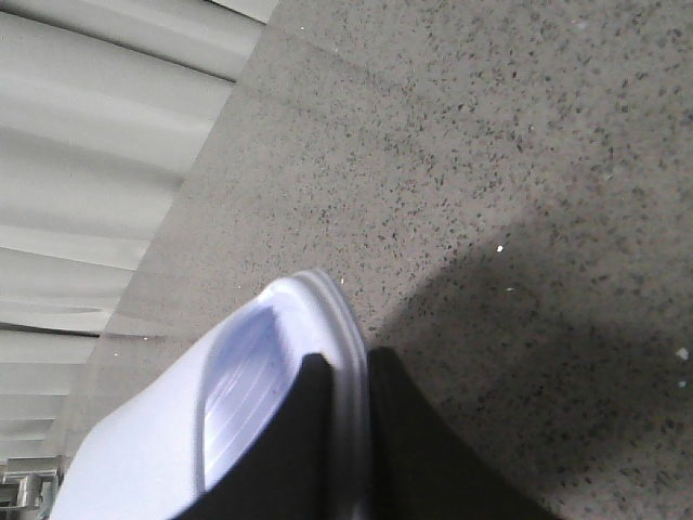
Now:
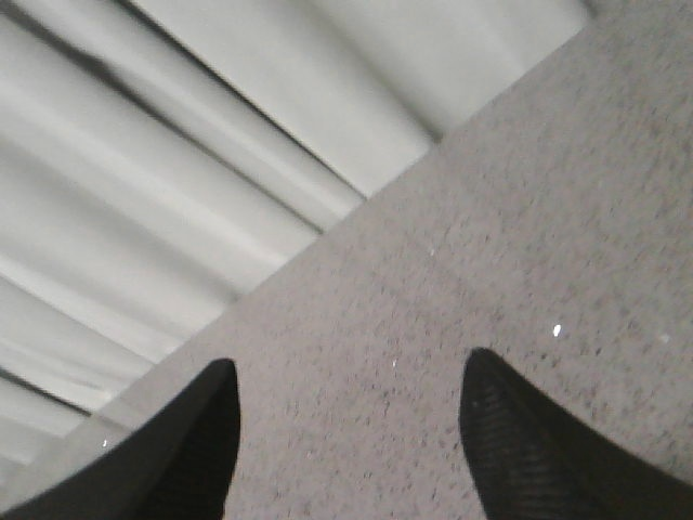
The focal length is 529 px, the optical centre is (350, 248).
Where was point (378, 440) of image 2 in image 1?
[326, 259]
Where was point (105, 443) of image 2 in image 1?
[117, 354]
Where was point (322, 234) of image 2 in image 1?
[235, 83]
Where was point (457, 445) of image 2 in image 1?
[395, 233]
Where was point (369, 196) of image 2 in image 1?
[267, 18]
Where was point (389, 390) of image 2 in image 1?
[325, 208]
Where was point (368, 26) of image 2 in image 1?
out of view
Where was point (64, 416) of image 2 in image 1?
[76, 346]
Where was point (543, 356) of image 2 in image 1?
[456, 109]
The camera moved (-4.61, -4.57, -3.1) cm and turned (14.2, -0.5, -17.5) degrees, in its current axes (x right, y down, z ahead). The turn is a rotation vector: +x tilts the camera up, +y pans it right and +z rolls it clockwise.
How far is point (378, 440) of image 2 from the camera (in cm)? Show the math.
Same point in image 1: (326, 259)
Lens distortion: small
With the camera's turn undone = (326, 259) rotated by (-14.2, 0.5, 17.5) degrees = (307, 384)
Disparity in x = 307 - 378 = -71 px
Pixels from centre = 307 - 350 = -43 px
Depth = (focal length * move right - pixels from centre * move ahead) / disparity = (529 * (-4.61) - (-43) * (-3.1)) / (-71) = (-2438.69 - 133.3) / (-71) = -2571.99 / (-71) = 36.2 cm
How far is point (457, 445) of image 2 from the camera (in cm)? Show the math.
Same point in image 1: (395, 233)
Lens distortion: small
With the camera's turn undone = (395, 233) rotated by (-14.2, 0.5, 17.5) degrees = (383, 380)
Disparity in x = 383 - 457 = -74 px
Pixels from centre = 383 - 350 = 33 px
Depth = (focal length * move right - pixels from centre * move ahead) / disparity = (529 * (-4.61) - 33 * (-3.1)) / (-74) = (-2438.69 - (-102.3)) / (-74) = -2336.39 / (-74) = 31.6 cm
